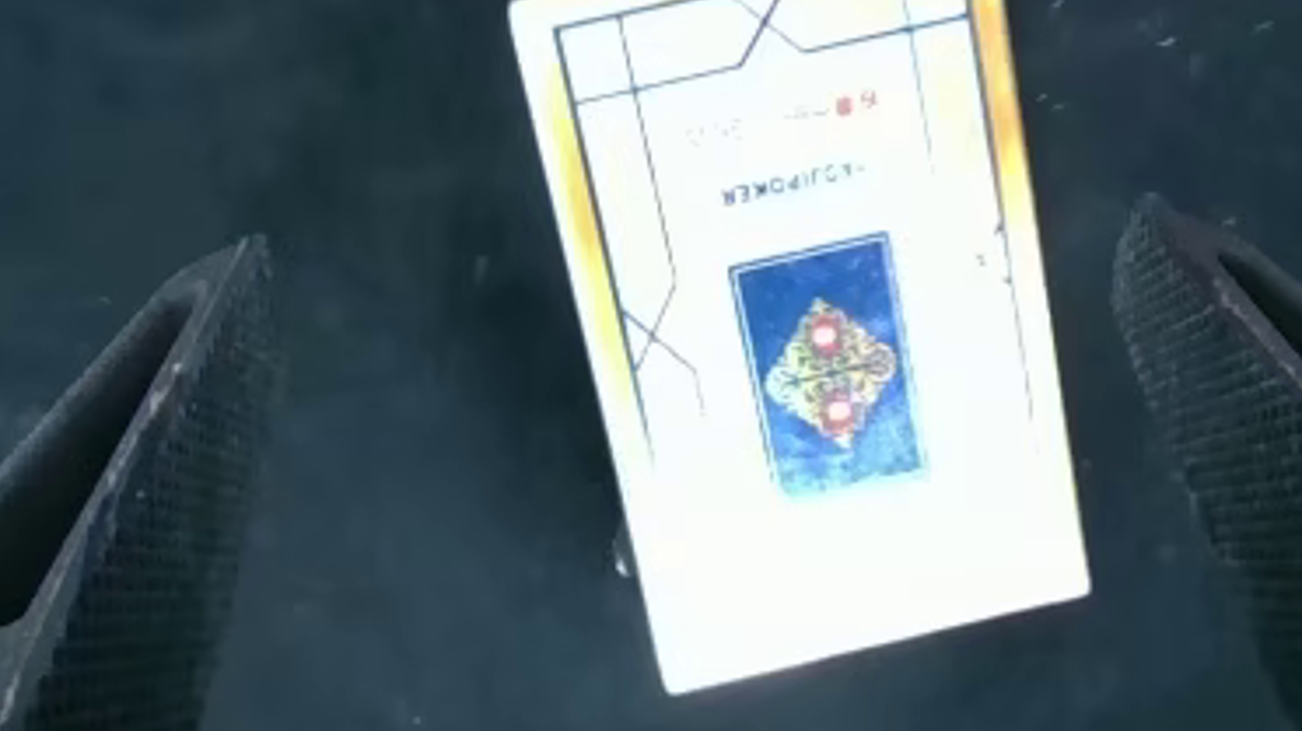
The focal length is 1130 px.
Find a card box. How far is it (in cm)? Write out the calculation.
Pixel: (806, 295)
Edge pixels: (586, 347), (1037, 245)
Apparent size = √((1037 - 586)² + (347 - 245)²) = 462 px
True size ≈ 5.8 cm
Depth = focal length · true size / apparent size = 1130 · 5.8 / 462 = 14.2 cm
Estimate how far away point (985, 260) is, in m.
0.14
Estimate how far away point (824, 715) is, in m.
0.17
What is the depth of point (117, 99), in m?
0.15
